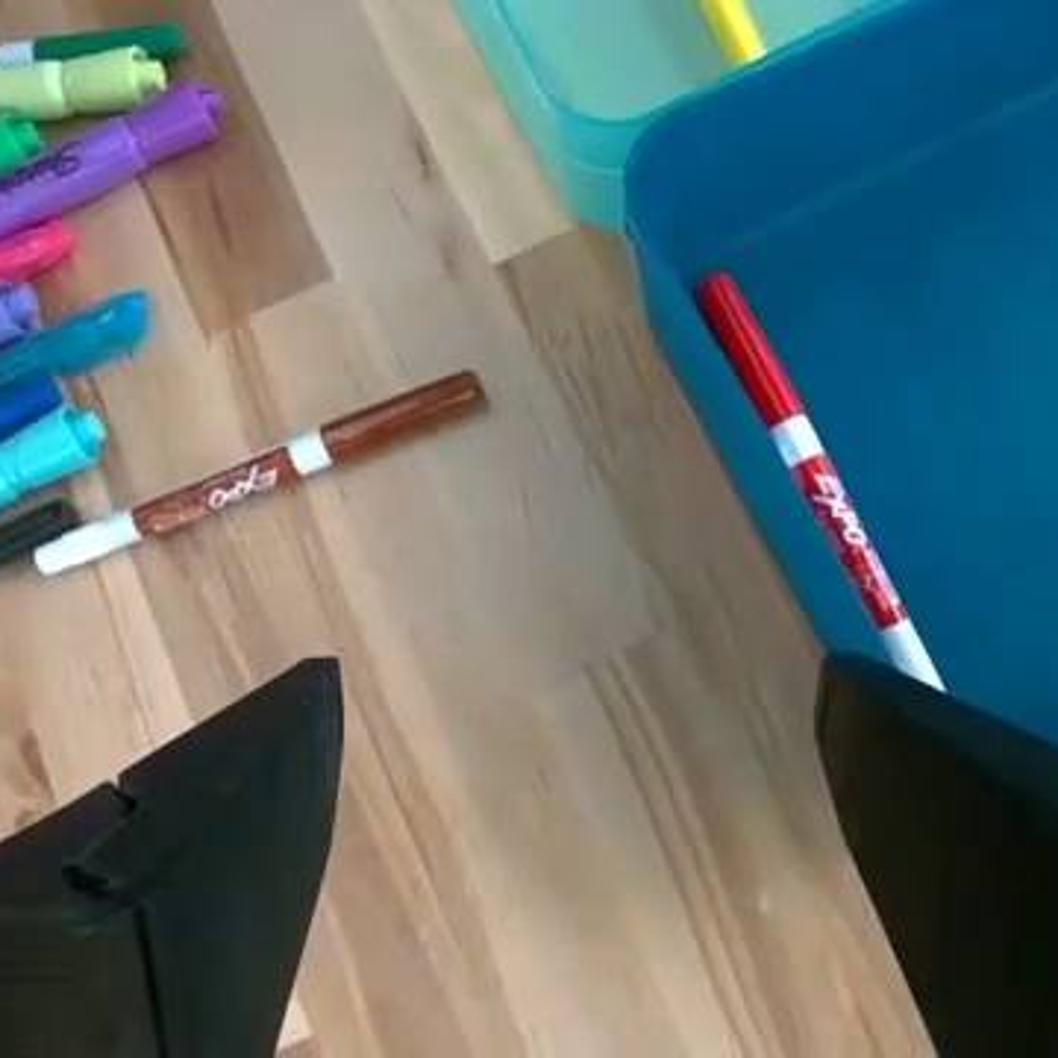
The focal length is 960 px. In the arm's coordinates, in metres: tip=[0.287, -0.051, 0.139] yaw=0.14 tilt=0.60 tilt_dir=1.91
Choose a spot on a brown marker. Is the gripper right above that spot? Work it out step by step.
Brown marker: pixel (265, 471)
Going straight down, the gripper lands at: (620, 719)
Gap right in the picture ≈ -0.097 m
Gap up in the picture ≈ 0.069 m
Picture right, in the arm's axes = (cos(yaw), sin(yaw)) = (cos(0.14), sin(0.14)) = (0.990, 0.140)
Picture up, in the arm's axes = (-sin(yaw), cos(yaw)) = (-0.140, 0.990)
Move = gap right × picture right + gap up × picture up = -0.097 × (0.990, 0.140) + 0.069 × (-0.140, 0.990) = (-0.106, 0.055) m
Target = tip + move = (0.287, -0.051) + (-0.106, 0.055) = (0.181, 0.004) m
Length of the move = √((-0.106)² + 0.055²) = 0.119 m
Lined up (within 0.02 m)? 0.119 ≥ 0.02, so no
